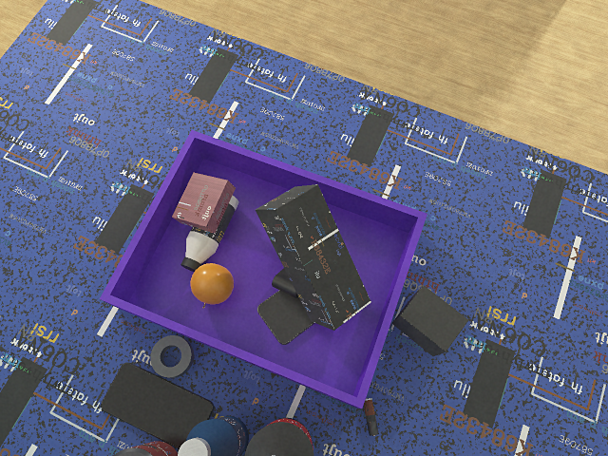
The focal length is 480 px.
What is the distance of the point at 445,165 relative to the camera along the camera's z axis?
84.5cm

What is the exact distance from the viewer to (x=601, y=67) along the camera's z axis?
1.647 m

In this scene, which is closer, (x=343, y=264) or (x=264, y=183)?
(x=343, y=264)

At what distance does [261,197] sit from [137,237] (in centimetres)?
21.5

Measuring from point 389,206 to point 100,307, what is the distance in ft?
1.584

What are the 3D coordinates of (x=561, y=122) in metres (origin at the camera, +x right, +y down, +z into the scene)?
(0.844, -0.347, 1.576)

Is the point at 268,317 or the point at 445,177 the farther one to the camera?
the point at 445,177

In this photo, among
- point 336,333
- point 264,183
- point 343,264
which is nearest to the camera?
point 343,264

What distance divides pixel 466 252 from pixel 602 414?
11.89 inches

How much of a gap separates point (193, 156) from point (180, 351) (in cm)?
31.6

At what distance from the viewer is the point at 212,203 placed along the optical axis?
0.733 meters

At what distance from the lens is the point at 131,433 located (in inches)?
27.62

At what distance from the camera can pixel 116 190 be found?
2.731 ft

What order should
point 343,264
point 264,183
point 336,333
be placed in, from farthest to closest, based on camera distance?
point 264,183
point 336,333
point 343,264

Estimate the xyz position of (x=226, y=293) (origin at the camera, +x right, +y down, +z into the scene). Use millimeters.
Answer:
(-116, 98, 722)

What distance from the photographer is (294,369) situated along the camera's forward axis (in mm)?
728

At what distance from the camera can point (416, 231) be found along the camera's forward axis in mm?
725

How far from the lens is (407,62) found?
1659mm

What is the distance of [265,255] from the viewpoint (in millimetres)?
789

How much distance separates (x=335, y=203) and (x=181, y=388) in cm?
37.5

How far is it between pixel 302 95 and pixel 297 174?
213 millimetres

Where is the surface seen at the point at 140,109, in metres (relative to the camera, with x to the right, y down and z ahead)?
(-0.302, -0.218, 0.887)

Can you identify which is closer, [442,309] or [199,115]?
[442,309]
